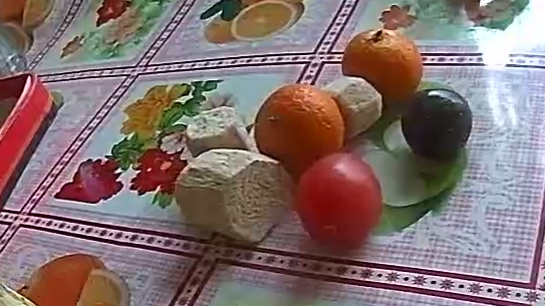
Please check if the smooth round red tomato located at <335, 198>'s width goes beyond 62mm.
No.

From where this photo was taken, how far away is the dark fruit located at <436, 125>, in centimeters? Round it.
Roughly 22cm.

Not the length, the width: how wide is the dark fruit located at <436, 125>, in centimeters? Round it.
Roughly 3cm.

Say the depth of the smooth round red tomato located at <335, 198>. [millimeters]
Roughly 204mm.

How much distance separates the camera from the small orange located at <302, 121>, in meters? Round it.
Roughly 0.23m.

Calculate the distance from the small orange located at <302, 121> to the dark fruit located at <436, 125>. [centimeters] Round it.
Roughly 5cm.

